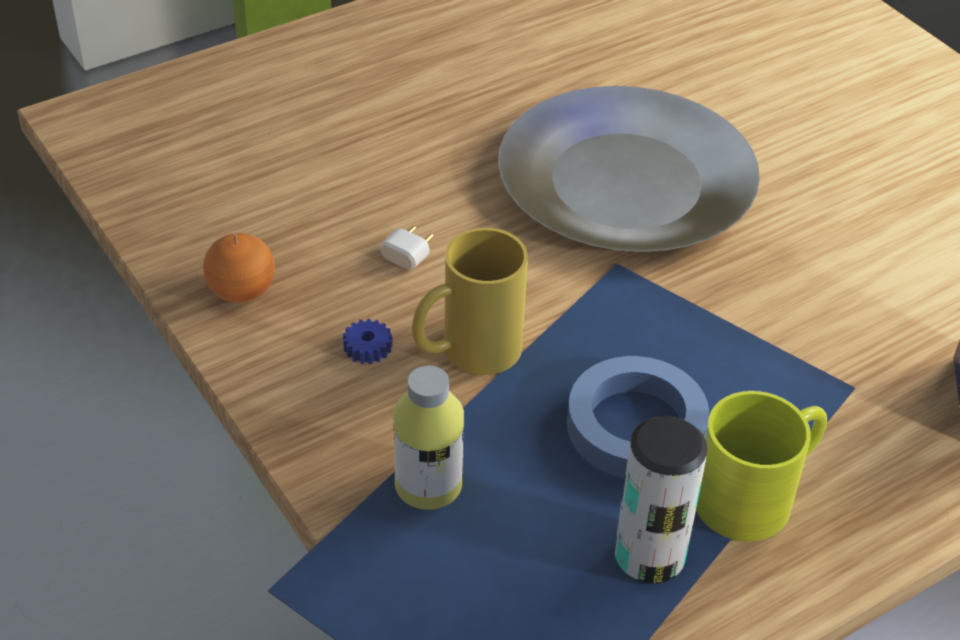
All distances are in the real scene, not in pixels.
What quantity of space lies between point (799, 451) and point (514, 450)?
224 mm

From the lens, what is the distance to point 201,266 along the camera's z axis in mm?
1346

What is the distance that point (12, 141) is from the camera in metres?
2.606

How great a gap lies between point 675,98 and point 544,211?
0.216 meters

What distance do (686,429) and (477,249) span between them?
0.281 meters

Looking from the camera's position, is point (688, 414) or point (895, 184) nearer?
point (688, 414)

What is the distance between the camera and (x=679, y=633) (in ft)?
3.560

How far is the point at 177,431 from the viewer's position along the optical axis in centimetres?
215.0

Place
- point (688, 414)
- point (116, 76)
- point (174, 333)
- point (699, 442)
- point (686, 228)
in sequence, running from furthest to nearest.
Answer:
point (116, 76)
point (686, 228)
point (174, 333)
point (688, 414)
point (699, 442)

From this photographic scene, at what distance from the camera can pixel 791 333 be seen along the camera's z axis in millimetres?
1304

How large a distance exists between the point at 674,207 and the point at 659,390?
242 millimetres

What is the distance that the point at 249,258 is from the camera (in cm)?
127.9

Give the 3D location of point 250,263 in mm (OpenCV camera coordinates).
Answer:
(-195, -48, 1278)

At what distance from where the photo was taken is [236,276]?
1.276 metres

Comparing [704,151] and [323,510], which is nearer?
[323,510]

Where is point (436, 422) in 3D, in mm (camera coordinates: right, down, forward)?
(-32, 75, 1096)

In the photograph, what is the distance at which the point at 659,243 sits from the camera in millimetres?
1356
